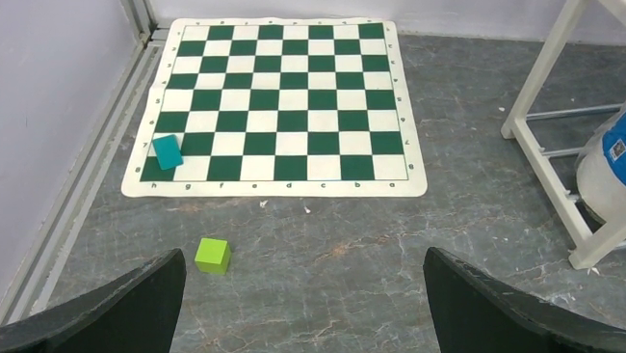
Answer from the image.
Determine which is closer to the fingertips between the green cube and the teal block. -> The green cube
